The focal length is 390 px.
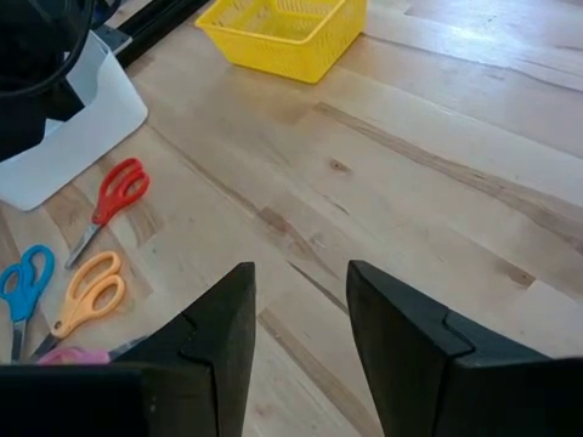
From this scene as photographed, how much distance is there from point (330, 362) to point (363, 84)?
245 millimetres

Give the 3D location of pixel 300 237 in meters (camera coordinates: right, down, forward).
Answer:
(0.006, 0.014, 0.294)

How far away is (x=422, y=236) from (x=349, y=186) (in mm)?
68

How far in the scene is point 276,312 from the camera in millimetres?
267

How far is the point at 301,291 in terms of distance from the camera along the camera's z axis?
0.886 ft

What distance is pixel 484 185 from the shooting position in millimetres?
273

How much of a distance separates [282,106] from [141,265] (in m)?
0.196

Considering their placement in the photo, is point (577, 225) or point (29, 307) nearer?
point (577, 225)

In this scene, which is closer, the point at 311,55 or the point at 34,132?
the point at 34,132

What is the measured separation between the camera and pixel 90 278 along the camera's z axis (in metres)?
0.332

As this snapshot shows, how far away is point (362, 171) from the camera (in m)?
0.309

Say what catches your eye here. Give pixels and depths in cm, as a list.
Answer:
- tabletop (468, 158): 28.7 cm

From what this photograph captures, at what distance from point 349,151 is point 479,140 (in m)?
0.095

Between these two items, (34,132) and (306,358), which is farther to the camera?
(34,132)

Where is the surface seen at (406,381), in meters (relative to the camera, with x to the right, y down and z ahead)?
(0.022, 0.032, 0.078)

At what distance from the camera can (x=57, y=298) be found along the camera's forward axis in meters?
0.332

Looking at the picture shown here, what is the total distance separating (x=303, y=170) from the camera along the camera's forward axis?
32.8cm

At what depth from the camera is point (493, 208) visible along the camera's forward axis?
0.262 metres
